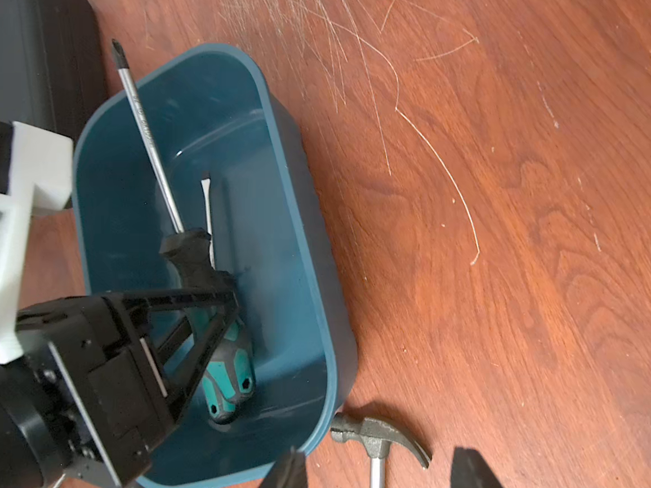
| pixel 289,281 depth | 28.1 cm |
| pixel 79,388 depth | 16.8 cm |
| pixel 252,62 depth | 23.2 cm |
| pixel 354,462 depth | 24.8 cm |
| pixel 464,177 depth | 23.3 cm |
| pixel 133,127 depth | 30.9 cm |
